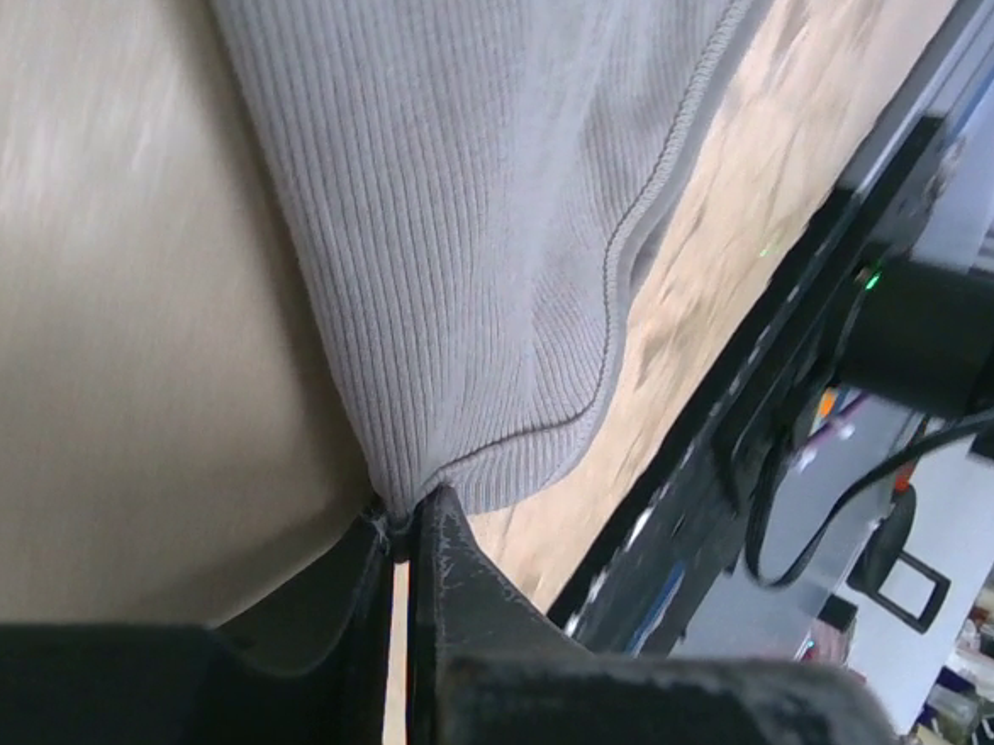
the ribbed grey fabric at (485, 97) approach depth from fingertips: 0.028 m
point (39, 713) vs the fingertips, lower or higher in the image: lower
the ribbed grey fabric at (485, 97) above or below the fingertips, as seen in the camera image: above
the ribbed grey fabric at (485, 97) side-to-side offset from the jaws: right: 0.012 m
